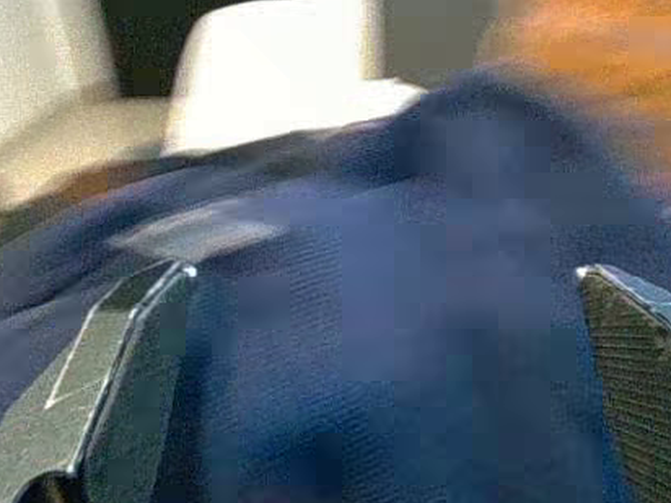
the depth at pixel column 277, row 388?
~11.1 cm

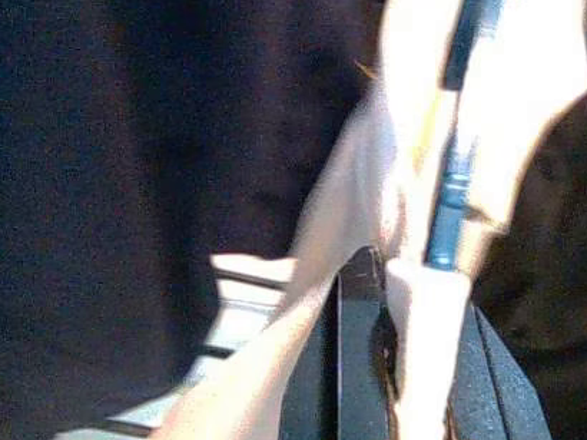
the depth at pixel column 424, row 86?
~11.1 cm

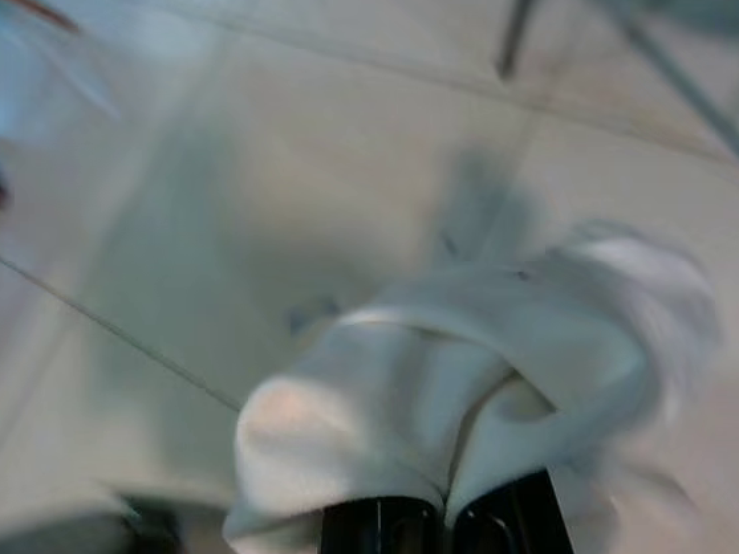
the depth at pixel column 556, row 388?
~8.5 cm

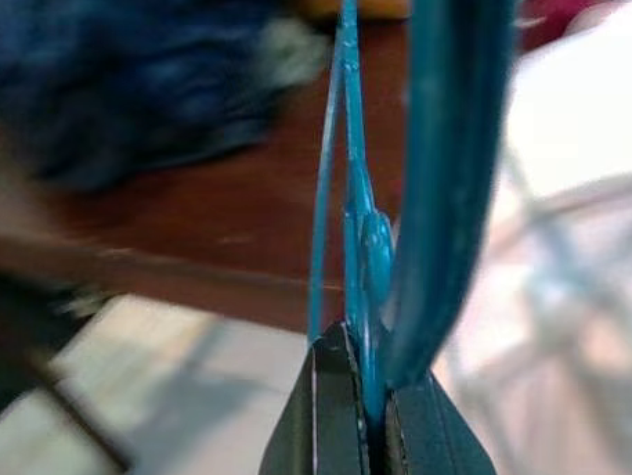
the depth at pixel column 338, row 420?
~7.4 cm

